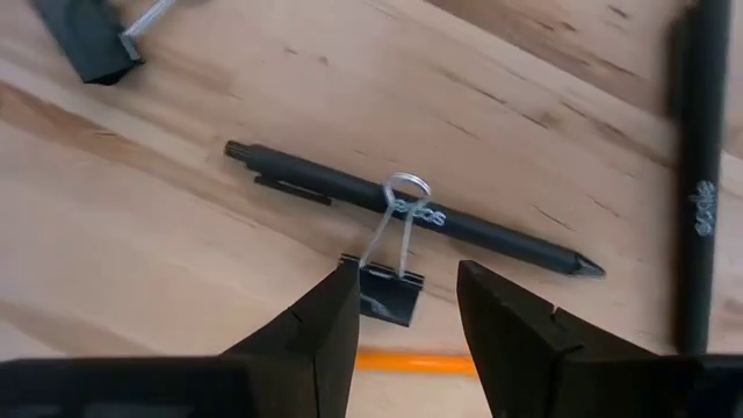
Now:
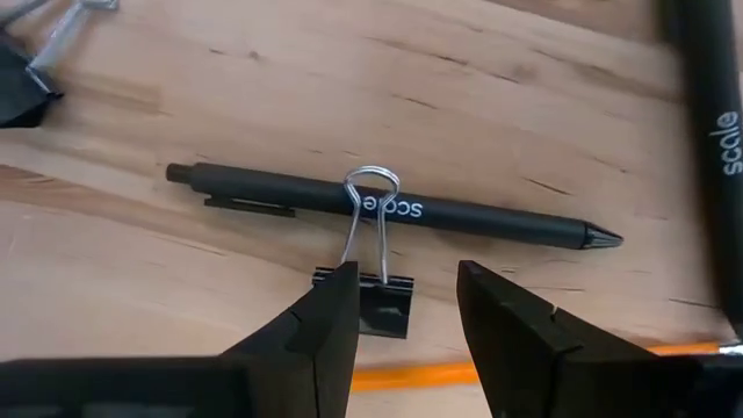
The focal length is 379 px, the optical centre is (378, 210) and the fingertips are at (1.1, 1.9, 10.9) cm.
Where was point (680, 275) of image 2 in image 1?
[648, 312]
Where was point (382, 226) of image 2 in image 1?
[408, 227]
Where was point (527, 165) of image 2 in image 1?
[538, 197]
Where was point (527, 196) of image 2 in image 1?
[532, 222]
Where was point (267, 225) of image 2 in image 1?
[305, 209]
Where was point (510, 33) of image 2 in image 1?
[545, 84]
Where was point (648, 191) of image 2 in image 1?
[634, 236]
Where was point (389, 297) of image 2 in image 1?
[401, 290]
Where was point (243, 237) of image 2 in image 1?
[281, 216]
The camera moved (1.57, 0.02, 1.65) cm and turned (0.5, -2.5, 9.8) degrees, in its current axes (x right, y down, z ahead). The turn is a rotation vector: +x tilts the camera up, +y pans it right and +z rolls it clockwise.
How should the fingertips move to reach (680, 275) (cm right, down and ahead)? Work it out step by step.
Same point in image 1: (648, 312)
Lens distortion: small
Corrected for the turn = (648, 312) rotated by (-0.5, 2.5, -9.8) degrees = (689, 268)
Disparity in x = 689 - 680 = 9 px, too small to triangulate
Depth by eye: about 12.4 cm
Right of the camera = (x - centre x) * depth / focal length = (680 - 378) * 12.4 / 379 = 9.9 cm
Down from the camera = (y - centre y) * depth / focal length = (275 - 210) * 12.4 / 379 = 2.1 cm
Offset = (right, down, depth) - fingertips = (9.9, 2.1, 12.4) - (1.1, 1.9, 10.9) = (8.8, 0.2, 1.5) cm
Between the fingers? no
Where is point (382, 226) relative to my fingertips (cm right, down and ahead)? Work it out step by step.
Same point in image 1: (408, 227)
Lens distortion: small
Corrected for the turn = (408, 227) rotated by (-0.5, 2.5, -9.8) degrees = (427, 224)
Disparity in x = 427 - 382 = 45 px
Pixels from centre = 427 - 378 = 49 px
Depth = (focal length * move right - pixels from centre * move ahead) / disparity = (379 * 1.57 - 49 * 1.65) / 45 = (595.03 - 80.85) / 45 = 514.18 / 45 = 11.4 cm
Right of the camera = (x - centre x) * depth / focal length = (382 - 378) * 11.4 / 379 = 0.1 cm
Down from the camera = (y - centre y) * depth / focal length = (226 - 210) * 11.4 / 379 = 0.5 cm
Offset = (right, down, depth) - fingertips = (0.1, 0.5, 11.4) - (1.1, 1.9, 10.9) = (-1.0, -1.4, 0.5) cm
Between the fingers? maybe
